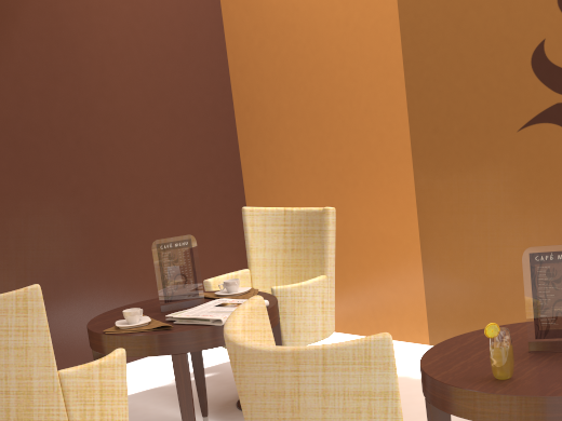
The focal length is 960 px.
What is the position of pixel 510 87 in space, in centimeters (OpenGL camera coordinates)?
(113, 60, -479)

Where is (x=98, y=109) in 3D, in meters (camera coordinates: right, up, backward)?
(-1.08, 0.60, -5.76)

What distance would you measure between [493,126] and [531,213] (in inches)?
18.8

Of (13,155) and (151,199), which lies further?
(151,199)

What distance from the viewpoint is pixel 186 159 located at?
244 inches

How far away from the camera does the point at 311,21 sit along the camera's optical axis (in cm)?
577

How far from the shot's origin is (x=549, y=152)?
468 centimetres

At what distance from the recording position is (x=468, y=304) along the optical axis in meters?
5.19

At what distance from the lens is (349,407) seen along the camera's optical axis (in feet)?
6.95

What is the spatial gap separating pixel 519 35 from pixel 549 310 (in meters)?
2.10

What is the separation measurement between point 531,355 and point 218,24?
3.96 m

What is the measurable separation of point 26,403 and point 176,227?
2.74m

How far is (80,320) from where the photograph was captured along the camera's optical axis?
5.65 metres

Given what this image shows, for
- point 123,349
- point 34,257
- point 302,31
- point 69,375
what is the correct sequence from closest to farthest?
point 69,375
point 123,349
point 34,257
point 302,31

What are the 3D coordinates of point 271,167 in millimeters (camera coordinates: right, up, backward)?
(-60, 273, -6256)

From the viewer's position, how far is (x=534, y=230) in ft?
15.8

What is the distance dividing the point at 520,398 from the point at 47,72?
148 inches

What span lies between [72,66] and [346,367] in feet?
13.1

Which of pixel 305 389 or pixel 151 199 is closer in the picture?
pixel 305 389

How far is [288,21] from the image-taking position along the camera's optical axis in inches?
233

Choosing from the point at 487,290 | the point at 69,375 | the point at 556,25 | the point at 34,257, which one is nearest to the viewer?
the point at 69,375

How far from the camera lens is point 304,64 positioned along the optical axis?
587 cm

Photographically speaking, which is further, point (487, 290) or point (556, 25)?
point (487, 290)
